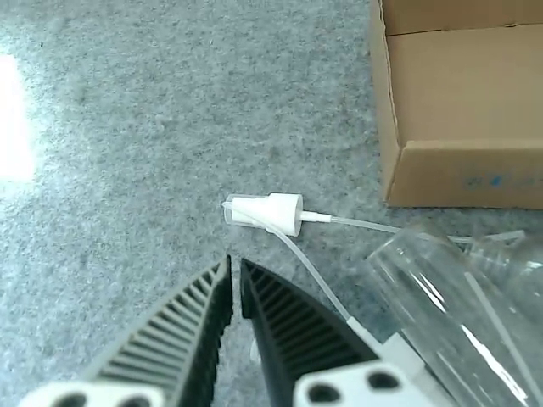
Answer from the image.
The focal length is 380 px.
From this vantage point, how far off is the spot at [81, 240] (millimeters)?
234 millimeters.
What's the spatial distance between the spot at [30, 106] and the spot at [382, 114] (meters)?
0.270 meters.
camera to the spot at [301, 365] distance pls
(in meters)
0.084 meters.
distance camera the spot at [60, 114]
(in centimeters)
29.4 centimeters.
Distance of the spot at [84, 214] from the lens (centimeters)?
24.3 centimeters.
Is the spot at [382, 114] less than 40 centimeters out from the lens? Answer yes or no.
Yes.
